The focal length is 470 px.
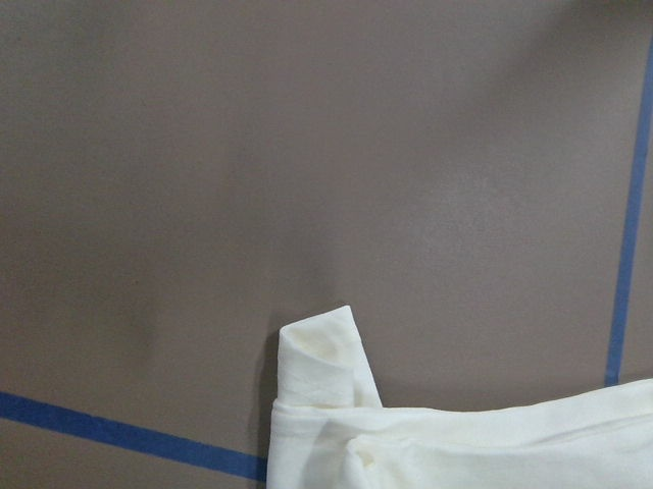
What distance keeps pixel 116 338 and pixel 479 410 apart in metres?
0.181

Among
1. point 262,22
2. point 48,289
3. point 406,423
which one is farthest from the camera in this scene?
point 262,22

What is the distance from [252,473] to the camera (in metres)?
0.215

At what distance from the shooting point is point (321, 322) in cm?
23.0

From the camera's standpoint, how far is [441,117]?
0.274 m

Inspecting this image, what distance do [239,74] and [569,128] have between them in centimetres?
20.3

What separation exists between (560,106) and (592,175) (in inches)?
1.87

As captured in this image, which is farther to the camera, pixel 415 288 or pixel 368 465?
pixel 415 288

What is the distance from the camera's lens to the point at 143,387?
0.211 meters

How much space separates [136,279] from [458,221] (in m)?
0.170

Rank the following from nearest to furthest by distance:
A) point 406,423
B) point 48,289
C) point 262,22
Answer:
point 48,289, point 406,423, point 262,22

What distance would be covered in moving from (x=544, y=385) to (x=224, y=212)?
7.64 inches

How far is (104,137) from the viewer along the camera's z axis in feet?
0.747

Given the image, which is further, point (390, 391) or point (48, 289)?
point (390, 391)

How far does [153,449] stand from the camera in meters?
0.207

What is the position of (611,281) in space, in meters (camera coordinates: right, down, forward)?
(0.169, 0.021, 0.282)

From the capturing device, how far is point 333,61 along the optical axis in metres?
0.264

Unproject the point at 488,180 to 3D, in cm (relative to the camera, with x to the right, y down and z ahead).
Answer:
(9.3, -3.8, 27.4)

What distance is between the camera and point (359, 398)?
8.96 inches

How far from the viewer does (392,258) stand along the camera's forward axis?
0.251m

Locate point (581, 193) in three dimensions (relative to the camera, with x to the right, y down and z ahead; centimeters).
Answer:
(15.4, -3.3, 28.8)

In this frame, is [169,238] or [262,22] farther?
[262,22]

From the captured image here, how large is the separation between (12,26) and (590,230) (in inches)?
12.98
